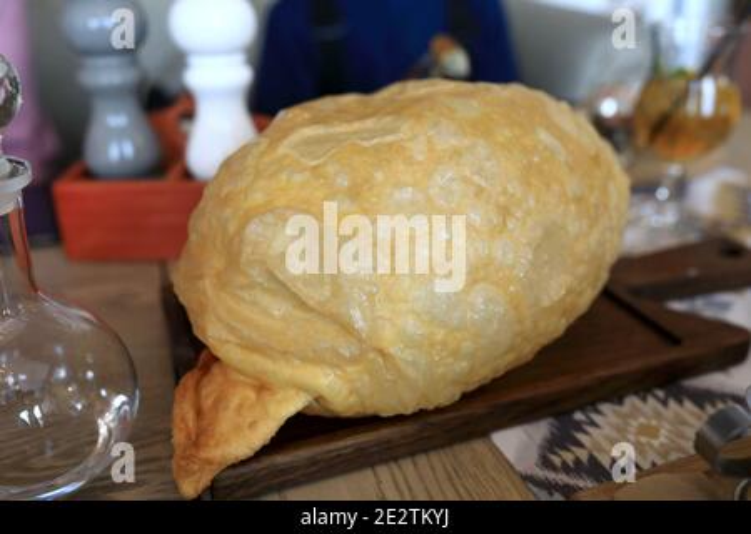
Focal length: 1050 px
the wine glass at (x=683, y=120) maximum length: 0.20 metres
nearest to cam (the large fried pastry|the orange wooden caddy): The large fried pastry
the large fried pastry est. width: 0.19 metres
required jaw opening for the wine glass at (x=683, y=120): 0.09 metres
